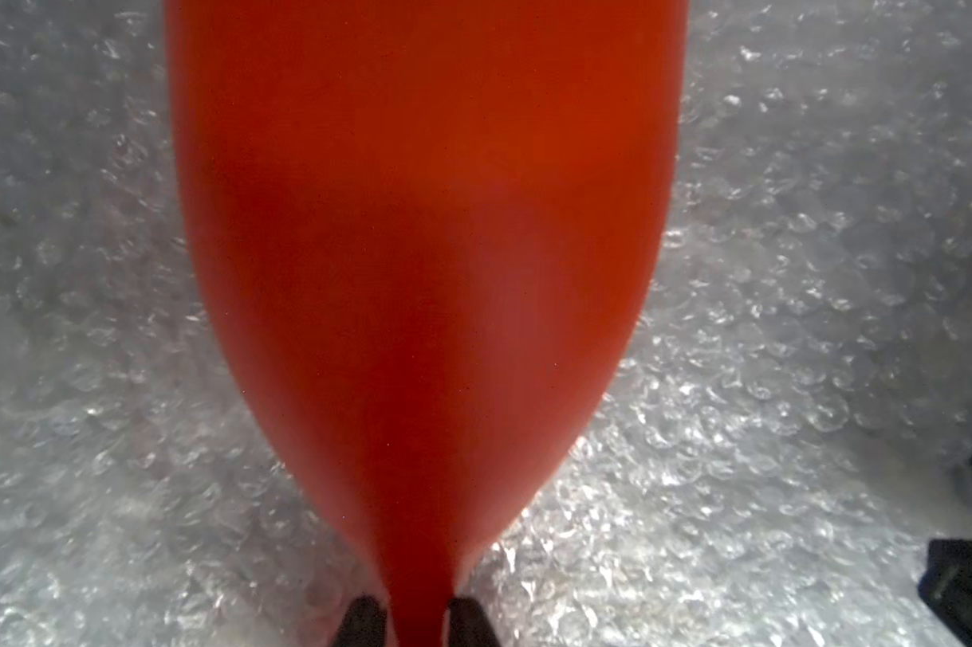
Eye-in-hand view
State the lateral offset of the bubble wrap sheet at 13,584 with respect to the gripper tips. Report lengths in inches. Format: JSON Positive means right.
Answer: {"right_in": -4.1}
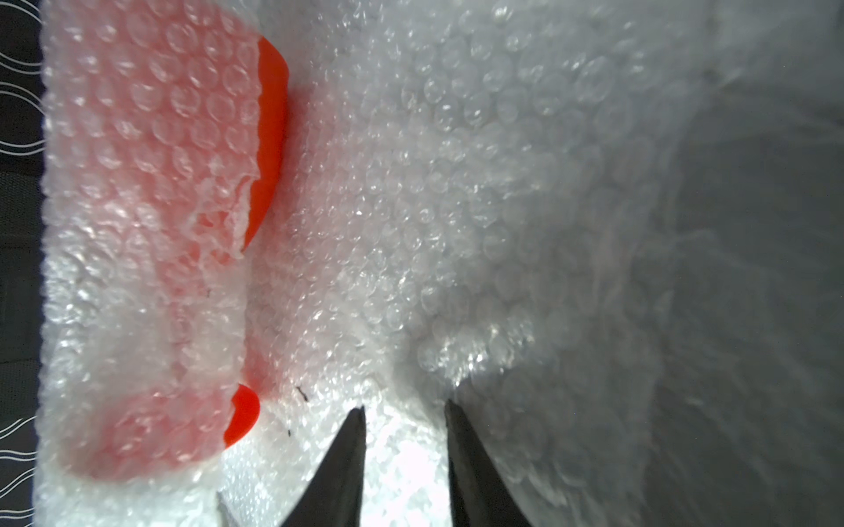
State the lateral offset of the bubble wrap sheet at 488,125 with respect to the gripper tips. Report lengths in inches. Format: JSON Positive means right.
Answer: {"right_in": 0.9}
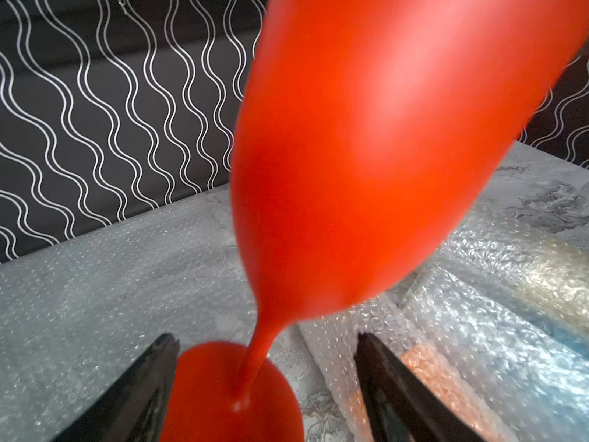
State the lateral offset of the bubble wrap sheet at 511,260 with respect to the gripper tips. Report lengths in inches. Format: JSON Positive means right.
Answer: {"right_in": 8.8}
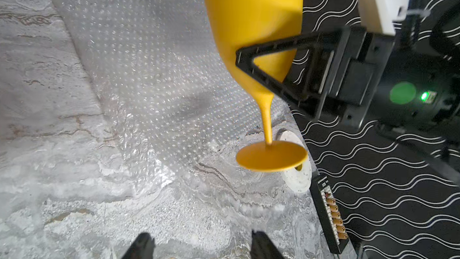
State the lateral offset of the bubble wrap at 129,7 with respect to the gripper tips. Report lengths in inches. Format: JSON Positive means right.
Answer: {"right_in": -4.3}
